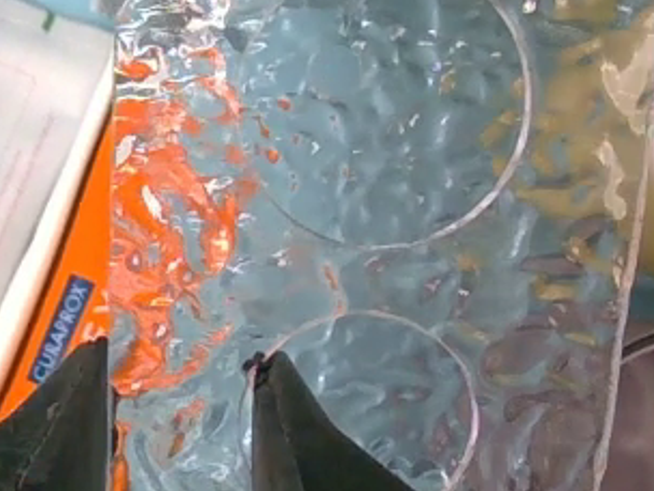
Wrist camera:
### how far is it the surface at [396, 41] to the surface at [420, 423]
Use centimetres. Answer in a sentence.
The distance of the surface at [396, 41] from the surface at [420, 423] is about 6 cm.

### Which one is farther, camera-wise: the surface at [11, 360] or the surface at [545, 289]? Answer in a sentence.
Between the surface at [11, 360] and the surface at [545, 289], the greater distance from the camera belongs to the surface at [11, 360].

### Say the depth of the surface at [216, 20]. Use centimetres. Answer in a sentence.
By my estimate, the surface at [216, 20] is 13 cm from the camera.

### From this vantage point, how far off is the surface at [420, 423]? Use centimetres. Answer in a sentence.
The surface at [420, 423] has a depth from the camera of 14 cm.

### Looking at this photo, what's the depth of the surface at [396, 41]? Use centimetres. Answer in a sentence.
From where the picture was taken, the surface at [396, 41] is about 13 cm away.

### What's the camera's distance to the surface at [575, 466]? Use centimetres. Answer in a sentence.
The z-distance from the camera to the surface at [575, 466] is 14 cm.

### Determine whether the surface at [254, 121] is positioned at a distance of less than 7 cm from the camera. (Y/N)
N.

